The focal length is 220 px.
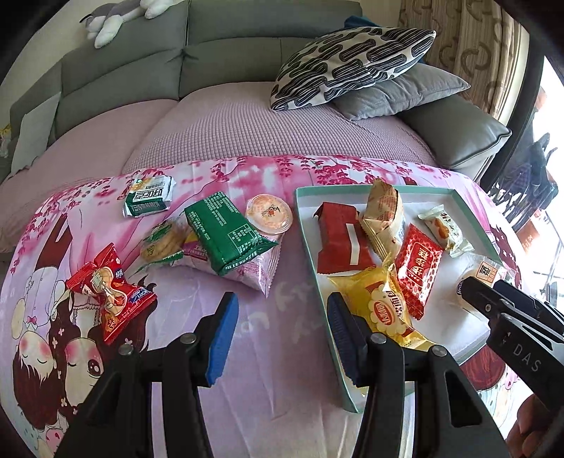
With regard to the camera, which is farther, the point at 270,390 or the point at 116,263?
the point at 116,263

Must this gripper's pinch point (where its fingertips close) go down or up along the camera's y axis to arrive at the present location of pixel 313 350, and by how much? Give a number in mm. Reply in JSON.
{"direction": "down", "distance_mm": 58}

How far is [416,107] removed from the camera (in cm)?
42.3

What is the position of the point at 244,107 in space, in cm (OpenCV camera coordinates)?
(-8.3, -31.1, 42.4)

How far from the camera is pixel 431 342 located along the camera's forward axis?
12.9cm

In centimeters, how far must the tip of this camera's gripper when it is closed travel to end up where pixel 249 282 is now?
5.8

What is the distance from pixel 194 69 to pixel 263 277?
88.0 centimetres

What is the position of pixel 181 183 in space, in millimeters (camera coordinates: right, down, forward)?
(-142, -86, 279)

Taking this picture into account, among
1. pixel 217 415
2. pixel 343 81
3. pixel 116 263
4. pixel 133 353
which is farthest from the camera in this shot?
pixel 343 81

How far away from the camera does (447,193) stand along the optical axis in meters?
0.283

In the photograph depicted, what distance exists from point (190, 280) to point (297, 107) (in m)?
0.415

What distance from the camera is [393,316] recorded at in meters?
0.132

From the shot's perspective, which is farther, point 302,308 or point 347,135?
point 347,135

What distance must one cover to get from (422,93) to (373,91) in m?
0.145

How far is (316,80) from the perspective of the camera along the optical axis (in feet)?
1.185

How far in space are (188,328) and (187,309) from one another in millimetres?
19

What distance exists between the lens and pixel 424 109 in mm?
408

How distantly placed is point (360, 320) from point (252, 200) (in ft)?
0.531

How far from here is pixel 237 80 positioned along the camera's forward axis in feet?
2.118

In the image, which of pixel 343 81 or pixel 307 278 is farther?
pixel 343 81

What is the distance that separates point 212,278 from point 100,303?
0.400ft

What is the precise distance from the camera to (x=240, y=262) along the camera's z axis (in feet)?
0.558

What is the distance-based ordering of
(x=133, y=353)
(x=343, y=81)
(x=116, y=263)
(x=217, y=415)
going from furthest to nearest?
(x=343, y=81) → (x=116, y=263) → (x=217, y=415) → (x=133, y=353)

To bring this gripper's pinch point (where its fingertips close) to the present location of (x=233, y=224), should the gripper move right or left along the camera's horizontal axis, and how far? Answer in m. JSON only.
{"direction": "left", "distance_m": 0.038}

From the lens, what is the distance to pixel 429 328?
0.571ft

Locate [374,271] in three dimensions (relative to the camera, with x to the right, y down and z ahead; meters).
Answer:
(0.076, 0.024, 0.164)

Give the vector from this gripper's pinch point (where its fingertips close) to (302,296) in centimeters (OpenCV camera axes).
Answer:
(2.1, 1.5, 6.7)
